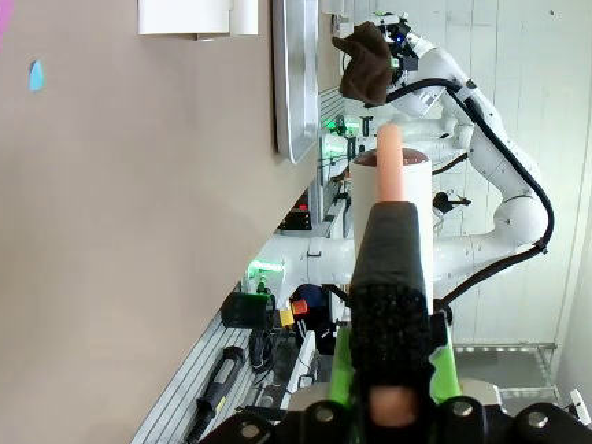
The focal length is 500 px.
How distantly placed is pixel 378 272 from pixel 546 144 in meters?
4.124

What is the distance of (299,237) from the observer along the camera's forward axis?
120.3 cm

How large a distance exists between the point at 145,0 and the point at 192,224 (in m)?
0.249

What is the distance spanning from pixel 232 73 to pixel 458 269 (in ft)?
2.228

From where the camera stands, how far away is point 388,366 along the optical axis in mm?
109

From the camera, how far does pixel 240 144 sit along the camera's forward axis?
0.691m

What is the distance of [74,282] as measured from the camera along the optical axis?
0.338m

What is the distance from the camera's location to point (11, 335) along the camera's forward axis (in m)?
0.270

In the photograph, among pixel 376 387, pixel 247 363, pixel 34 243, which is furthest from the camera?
pixel 247 363

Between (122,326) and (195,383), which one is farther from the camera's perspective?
(195,383)

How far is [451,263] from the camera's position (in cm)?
105.1

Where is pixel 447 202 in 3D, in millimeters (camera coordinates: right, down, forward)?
(857, -109, 2735)

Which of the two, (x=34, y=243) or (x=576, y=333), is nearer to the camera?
(x=34, y=243)

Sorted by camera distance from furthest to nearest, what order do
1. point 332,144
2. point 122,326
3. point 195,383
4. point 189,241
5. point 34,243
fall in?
point 332,144 → point 195,383 → point 189,241 → point 122,326 → point 34,243

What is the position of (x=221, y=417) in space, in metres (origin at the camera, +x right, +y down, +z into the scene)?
(-0.156, 0.391, 0.945)

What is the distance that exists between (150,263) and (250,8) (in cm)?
25.2

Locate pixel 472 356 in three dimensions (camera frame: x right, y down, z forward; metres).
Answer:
(1.652, 1.312, 4.437)

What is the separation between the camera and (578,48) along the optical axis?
3.339 metres

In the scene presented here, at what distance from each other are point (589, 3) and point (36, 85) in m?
4.165

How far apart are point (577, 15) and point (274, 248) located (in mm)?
3515

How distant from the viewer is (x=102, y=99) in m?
0.359

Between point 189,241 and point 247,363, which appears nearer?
point 189,241

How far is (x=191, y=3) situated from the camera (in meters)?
0.410
